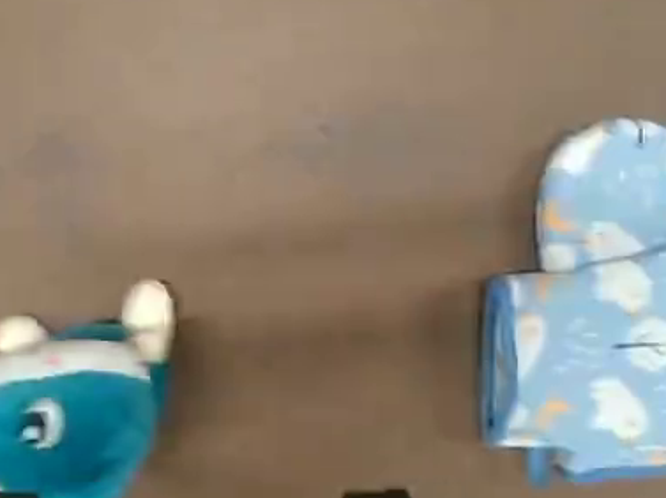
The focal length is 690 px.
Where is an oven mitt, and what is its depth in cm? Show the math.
Position in the image: (636, 359)
Edge pixels: (640, 122), (640, 474)
Apparent size = 474 - 122 = 352 px
Physical size ≈ 25.9 cm
Depth = focal length × physical size / apparent size = 690 × 25.9 / 352 = 50.8 cm
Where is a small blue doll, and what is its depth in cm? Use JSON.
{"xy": [48, 417], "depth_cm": 35.3}
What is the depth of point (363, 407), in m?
0.526
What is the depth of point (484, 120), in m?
0.476
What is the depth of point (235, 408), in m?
0.530
